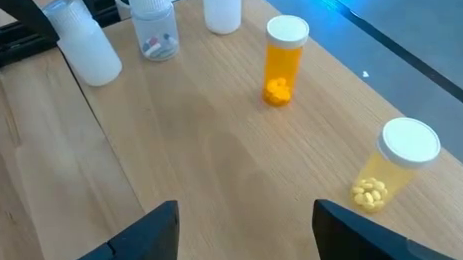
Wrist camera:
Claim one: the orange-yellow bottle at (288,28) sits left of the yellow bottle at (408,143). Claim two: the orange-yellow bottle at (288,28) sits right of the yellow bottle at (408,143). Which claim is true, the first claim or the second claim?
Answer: The first claim
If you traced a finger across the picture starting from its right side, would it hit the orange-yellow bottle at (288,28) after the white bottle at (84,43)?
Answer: No
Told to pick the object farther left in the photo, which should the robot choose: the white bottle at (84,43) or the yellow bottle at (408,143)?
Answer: The white bottle
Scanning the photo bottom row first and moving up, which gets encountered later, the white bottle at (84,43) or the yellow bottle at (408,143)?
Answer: The white bottle
